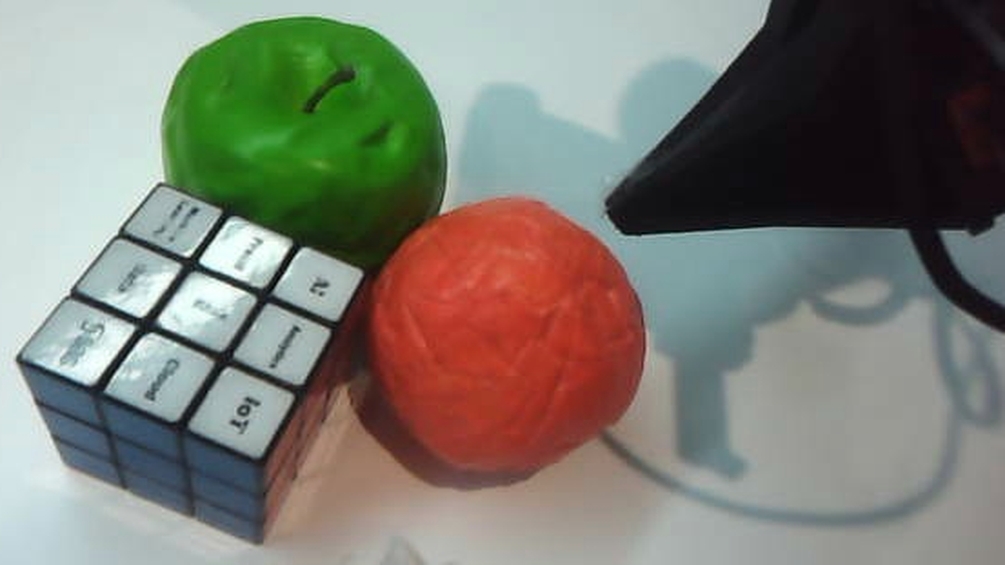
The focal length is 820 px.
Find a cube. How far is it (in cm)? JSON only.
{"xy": [186, 375], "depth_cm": 17.4}
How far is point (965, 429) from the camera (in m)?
0.285
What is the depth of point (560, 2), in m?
0.370
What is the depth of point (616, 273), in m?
0.203
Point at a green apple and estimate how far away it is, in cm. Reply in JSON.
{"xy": [302, 126], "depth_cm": 20.3}
